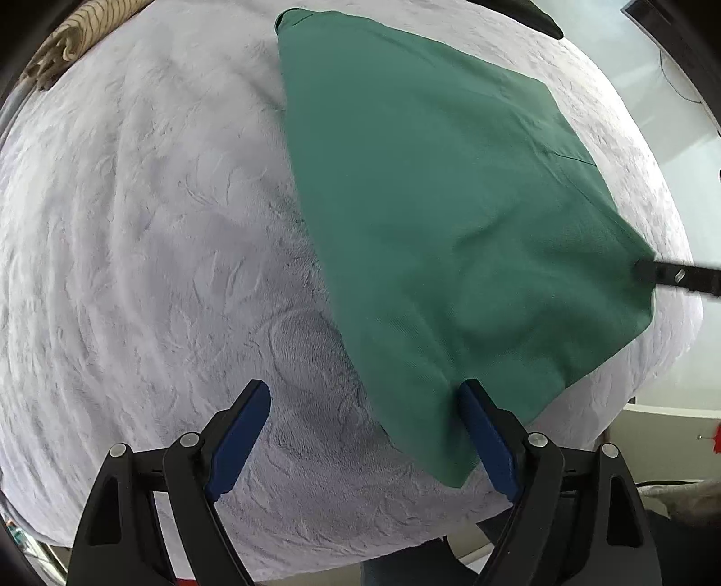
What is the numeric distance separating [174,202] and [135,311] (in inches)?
3.14

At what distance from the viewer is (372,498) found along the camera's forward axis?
139mm

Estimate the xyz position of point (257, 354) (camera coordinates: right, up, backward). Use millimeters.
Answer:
(-57, -29, -145)

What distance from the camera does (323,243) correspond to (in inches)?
5.49

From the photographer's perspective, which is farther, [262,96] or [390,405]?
[262,96]

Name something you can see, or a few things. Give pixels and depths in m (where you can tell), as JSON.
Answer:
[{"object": "folded beige striped cloth", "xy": [67, 40]}, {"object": "white fuzzy bed cover", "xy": [134, 225], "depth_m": 0.147}, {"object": "green garment", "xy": [442, 216], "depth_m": 0.130}]

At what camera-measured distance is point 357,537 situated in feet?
0.438

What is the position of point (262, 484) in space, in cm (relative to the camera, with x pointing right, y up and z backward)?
(-5.9, -10.9, -13.2)

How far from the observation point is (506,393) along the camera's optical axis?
127 millimetres

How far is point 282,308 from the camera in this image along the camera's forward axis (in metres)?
0.151

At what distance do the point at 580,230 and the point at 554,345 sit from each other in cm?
8.3

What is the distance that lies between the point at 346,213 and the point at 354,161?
1.24 inches

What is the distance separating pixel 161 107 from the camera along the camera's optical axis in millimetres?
161

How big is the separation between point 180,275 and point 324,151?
0.115 m

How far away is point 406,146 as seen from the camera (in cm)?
13.5

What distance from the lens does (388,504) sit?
0.140 m
